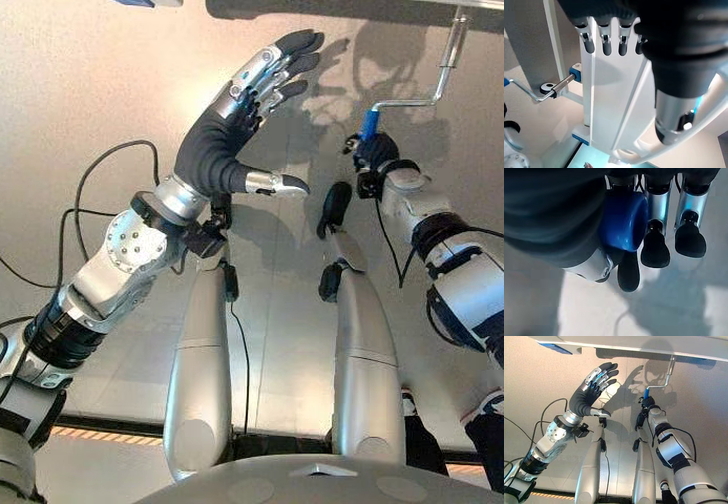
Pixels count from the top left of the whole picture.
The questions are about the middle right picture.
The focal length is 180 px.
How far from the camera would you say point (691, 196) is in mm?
123

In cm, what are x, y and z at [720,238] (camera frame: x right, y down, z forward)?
(22.9, -3.1, 38.6)

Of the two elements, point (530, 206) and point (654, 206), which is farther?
point (654, 206)

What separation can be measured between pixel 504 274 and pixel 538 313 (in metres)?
0.146

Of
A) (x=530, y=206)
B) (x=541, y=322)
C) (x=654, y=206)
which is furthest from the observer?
(x=541, y=322)

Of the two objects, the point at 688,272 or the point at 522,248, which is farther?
the point at 688,272

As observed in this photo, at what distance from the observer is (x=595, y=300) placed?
1.458 ft

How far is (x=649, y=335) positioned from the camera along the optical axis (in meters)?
0.411

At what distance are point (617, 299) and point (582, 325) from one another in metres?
0.114

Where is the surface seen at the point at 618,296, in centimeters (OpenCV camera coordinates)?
(0.6, 10.6, 43.3)

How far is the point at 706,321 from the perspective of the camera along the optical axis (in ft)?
1.254

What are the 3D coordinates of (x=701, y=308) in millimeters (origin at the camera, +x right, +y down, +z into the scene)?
(194, 128, 387)

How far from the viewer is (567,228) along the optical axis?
66 mm

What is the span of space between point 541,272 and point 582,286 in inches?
4.69

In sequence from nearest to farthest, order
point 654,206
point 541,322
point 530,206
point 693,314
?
point 530,206 → point 654,206 → point 693,314 → point 541,322

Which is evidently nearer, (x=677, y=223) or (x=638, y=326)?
(x=677, y=223)

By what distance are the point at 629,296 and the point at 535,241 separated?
0.379 meters

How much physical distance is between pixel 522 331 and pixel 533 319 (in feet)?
0.163

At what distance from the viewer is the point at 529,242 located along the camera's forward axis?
2.81 inches

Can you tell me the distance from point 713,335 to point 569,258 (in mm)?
420

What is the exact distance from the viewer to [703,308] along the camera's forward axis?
1.270 ft

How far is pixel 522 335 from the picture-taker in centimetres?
49.7

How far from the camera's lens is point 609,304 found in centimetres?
43.7
